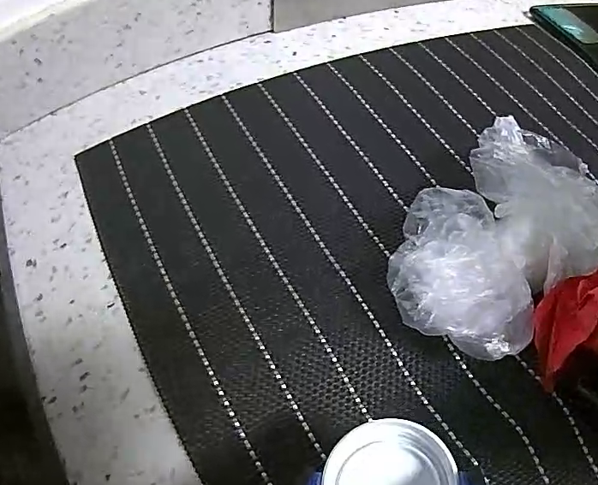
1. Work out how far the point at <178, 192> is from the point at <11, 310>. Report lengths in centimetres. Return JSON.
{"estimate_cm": 8.8}
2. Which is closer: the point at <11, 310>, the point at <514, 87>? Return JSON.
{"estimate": "point at <11, 310>"}
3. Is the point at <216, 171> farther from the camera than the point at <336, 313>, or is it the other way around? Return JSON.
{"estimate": "point at <216, 171>"}
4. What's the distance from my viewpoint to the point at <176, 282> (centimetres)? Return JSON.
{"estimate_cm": 20.2}
